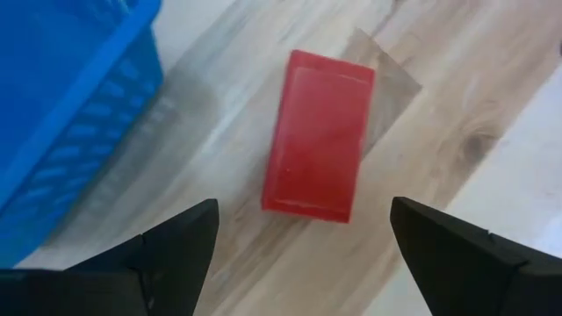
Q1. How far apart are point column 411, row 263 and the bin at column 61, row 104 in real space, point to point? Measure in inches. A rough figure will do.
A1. roughly 4 in

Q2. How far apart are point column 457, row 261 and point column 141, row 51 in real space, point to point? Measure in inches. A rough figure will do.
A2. roughly 4 in

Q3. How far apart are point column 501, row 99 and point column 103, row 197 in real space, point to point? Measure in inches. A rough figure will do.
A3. roughly 7 in

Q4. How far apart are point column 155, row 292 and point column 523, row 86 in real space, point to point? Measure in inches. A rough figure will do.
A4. roughly 7 in

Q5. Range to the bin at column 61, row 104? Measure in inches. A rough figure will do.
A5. The depth is 3 in.

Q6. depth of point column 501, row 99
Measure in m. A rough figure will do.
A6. Looks like 0.14 m.

